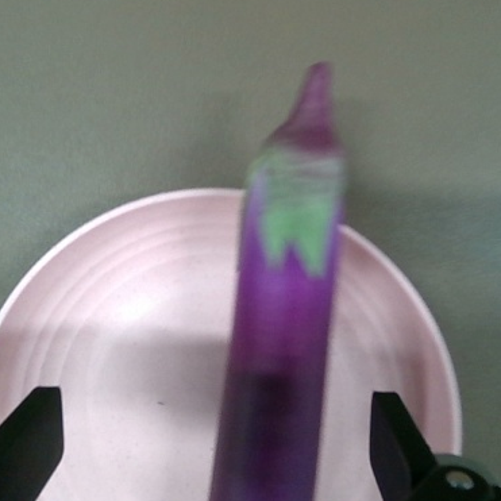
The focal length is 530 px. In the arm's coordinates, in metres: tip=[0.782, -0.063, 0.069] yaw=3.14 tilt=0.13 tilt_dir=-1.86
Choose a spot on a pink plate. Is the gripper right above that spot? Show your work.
Pink plate: pixel (118, 319)
Going straight down, the gripper lands at: (219, 399)
Gap right in the picture ≈ -0.045 m
Gap up in the picture ≈ 0.024 m
Picture right, in the arm's axes = (cos(yaw), sin(yaw)) = (cos(3.14), sin(3.14)) = (-1.000, 0.002)
Picture up, in the arm's axes = (-sin(yaw), cos(yaw)) = (-0.002, -1.000)
Move = gap right × picture right + gap up × picture up = -0.045 × (-1.000, 0.002) + 0.024 × (-0.002, -1.000) = (0.045, -0.024) m
Target = tip + move = (0.782, -0.063) + (0.045, -0.024) = (0.827, -0.087) m
Length of the move = √(0.045² + (-0.024)²) = 0.051 m
Lined up (within 0.02 m)? 0.051 ≥ 0.02, so no
